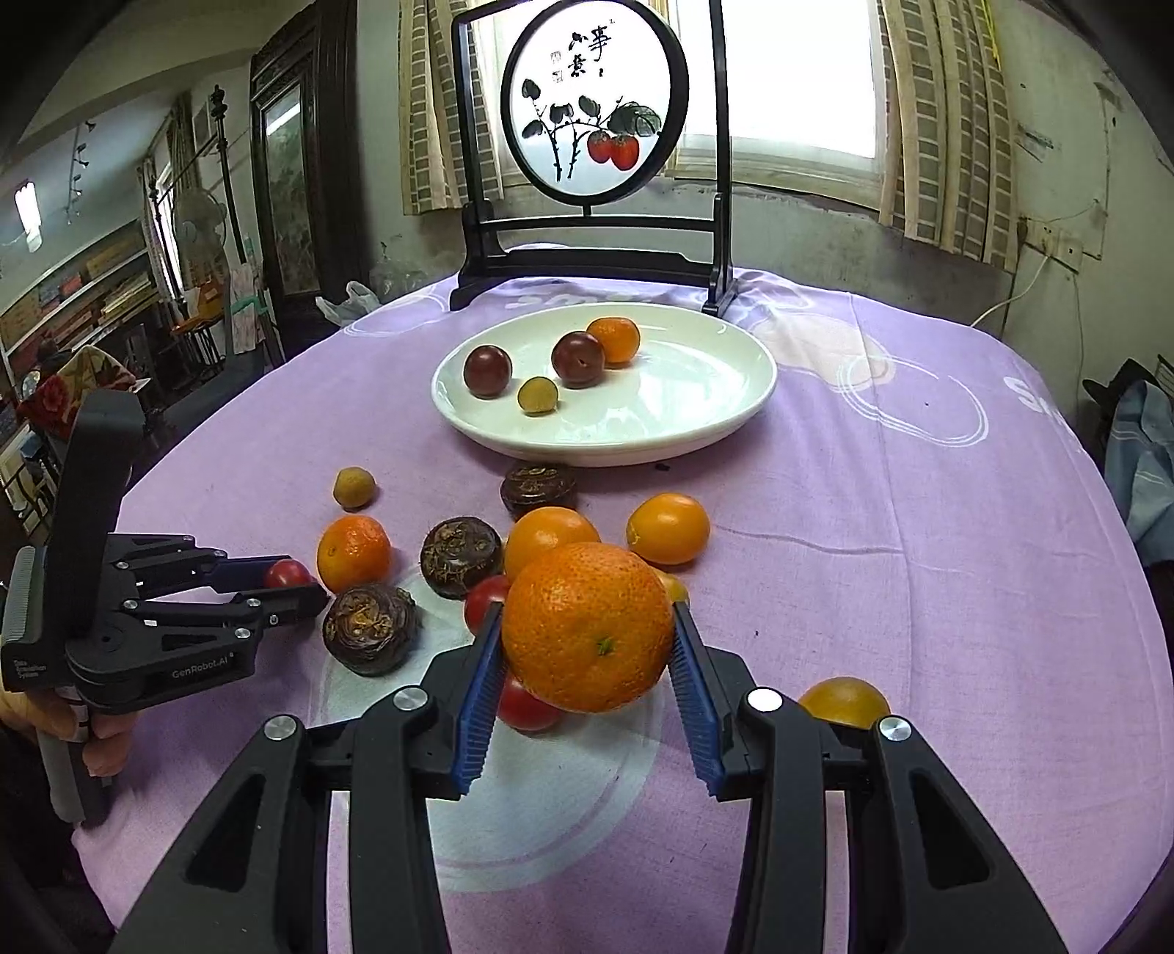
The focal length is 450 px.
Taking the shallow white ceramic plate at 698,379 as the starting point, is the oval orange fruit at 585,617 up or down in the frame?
down
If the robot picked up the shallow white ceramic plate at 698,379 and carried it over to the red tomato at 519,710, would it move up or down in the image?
down
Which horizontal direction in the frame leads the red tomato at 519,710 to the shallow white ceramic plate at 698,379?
right
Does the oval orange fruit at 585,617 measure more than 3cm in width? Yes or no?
yes
